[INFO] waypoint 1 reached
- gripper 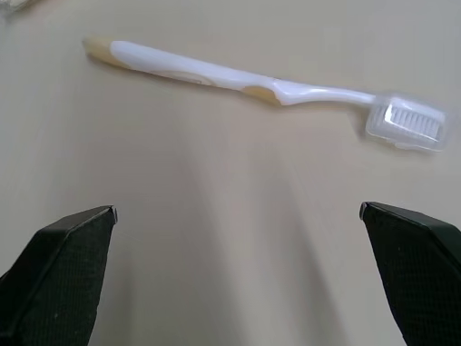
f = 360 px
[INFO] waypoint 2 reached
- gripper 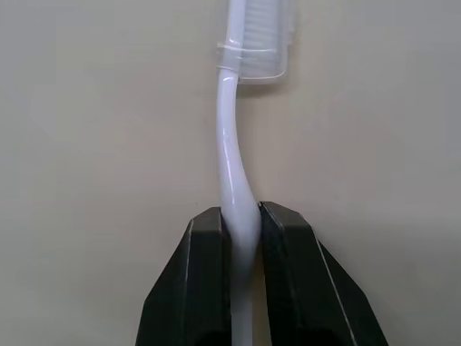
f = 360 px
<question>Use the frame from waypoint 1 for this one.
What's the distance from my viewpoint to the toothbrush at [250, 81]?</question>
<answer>approximately 169 mm</answer>
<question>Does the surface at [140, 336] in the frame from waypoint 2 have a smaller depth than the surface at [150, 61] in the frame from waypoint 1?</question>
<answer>yes</answer>
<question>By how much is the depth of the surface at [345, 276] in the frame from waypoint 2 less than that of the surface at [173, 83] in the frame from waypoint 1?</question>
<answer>114 mm</answer>
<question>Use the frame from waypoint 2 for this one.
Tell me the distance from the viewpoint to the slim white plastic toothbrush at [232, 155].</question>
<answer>approximately 95 mm</answer>
